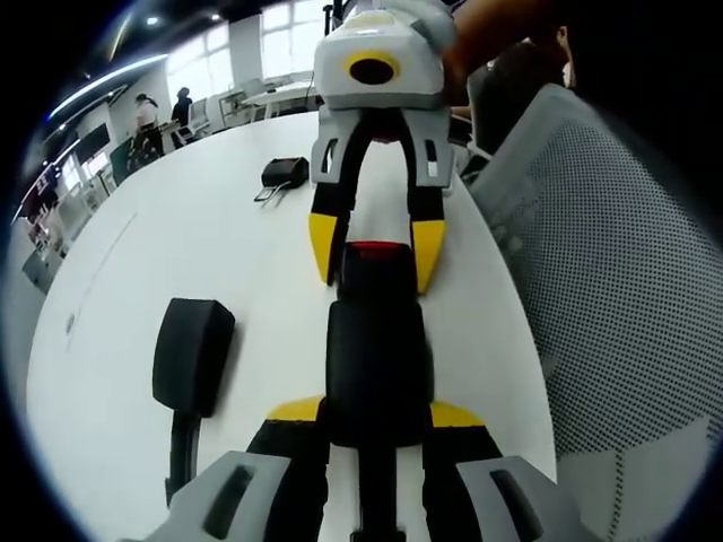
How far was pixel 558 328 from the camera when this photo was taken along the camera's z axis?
0.481 feet

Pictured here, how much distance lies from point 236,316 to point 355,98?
0.169 m

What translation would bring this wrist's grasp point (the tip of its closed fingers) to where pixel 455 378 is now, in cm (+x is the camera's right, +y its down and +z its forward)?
(4.6, -0.5, 1.4)

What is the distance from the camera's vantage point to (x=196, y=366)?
0.103 meters

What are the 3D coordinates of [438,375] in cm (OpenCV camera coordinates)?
(3.9, 5.1, 13.1)

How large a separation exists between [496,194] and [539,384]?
20.2cm

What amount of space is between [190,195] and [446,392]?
40.8 centimetres

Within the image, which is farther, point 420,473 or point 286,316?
point 286,316

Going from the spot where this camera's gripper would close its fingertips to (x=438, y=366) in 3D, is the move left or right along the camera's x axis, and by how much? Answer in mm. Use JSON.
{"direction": "right", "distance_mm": 36}

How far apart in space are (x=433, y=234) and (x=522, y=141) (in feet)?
0.583

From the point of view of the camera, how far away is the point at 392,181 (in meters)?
0.256

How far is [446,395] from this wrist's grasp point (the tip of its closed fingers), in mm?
40

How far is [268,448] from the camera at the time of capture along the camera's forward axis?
6.4cm

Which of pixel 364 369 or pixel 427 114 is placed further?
pixel 427 114

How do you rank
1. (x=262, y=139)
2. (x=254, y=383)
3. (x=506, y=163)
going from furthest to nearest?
(x=262, y=139)
(x=506, y=163)
(x=254, y=383)

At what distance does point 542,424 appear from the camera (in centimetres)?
10.6

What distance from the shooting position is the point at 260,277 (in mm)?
172

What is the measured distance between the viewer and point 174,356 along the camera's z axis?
0.337 feet

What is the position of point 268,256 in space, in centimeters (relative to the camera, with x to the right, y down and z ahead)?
(-8.8, -2.6, 18.5)

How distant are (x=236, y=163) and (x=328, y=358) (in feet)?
1.281

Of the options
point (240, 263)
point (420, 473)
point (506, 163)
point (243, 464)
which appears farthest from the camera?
point (506, 163)

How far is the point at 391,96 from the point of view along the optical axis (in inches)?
4.35

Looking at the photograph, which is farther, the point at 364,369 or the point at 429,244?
the point at 429,244

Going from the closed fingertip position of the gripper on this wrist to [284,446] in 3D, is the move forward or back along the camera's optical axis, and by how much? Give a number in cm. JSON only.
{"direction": "back", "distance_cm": 4.9}

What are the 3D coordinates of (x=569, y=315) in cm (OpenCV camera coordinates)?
(15.2, 2.1, 13.8)

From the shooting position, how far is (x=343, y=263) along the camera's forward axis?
0.151 metres

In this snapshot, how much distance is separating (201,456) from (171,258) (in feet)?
0.665
